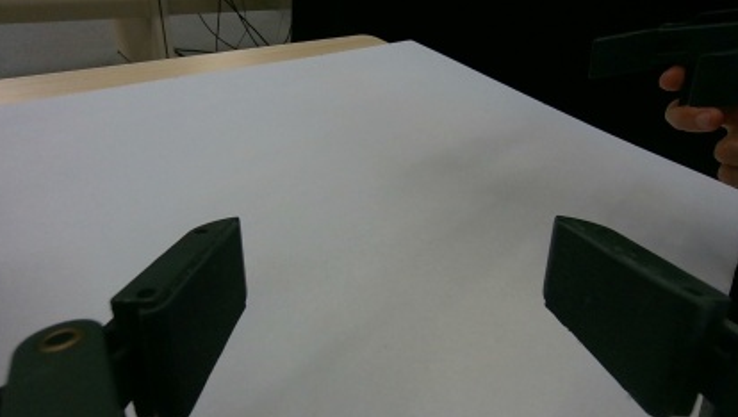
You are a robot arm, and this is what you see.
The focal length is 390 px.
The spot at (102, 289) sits 8 in from the camera.
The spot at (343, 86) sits 19 in from the camera.
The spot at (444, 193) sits 14 in from the camera.
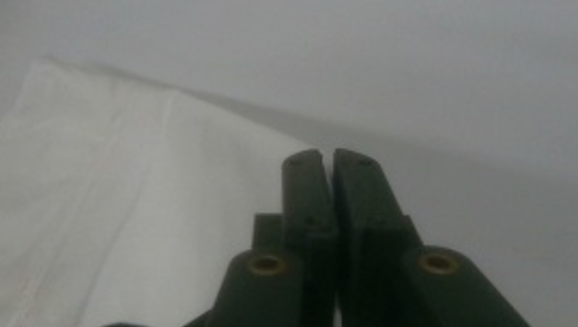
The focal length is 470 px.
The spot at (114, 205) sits 9 in from the camera.
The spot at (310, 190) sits 4 in from the camera.
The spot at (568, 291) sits 6 in from the camera.
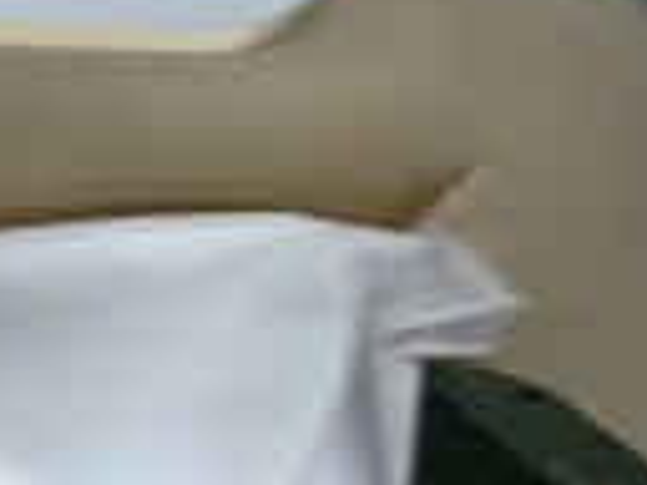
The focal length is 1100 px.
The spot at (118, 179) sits 7 in from the camera.
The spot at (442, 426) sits 4 in from the camera.
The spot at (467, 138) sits 7 in from the camera.
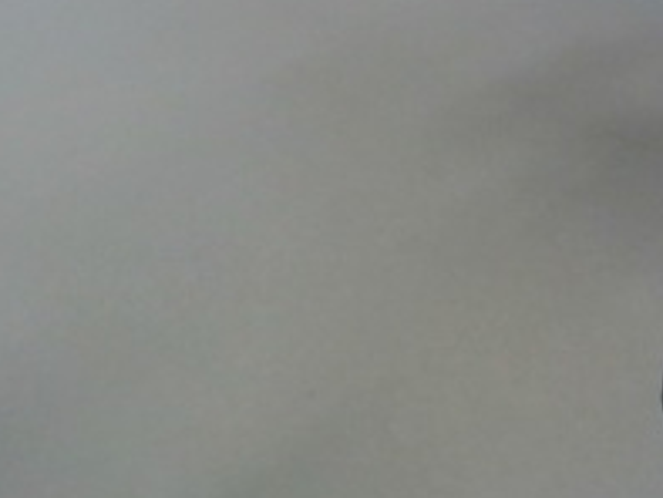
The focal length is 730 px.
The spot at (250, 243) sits 11 in from the camera.
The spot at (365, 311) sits 10 in from the camera.
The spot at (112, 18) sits 15 in from the camera.
